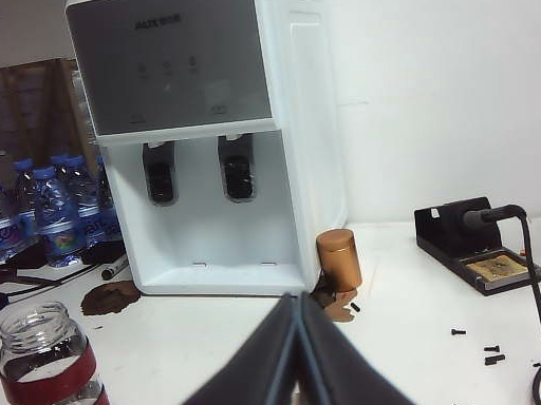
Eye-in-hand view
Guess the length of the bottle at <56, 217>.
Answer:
163 mm.
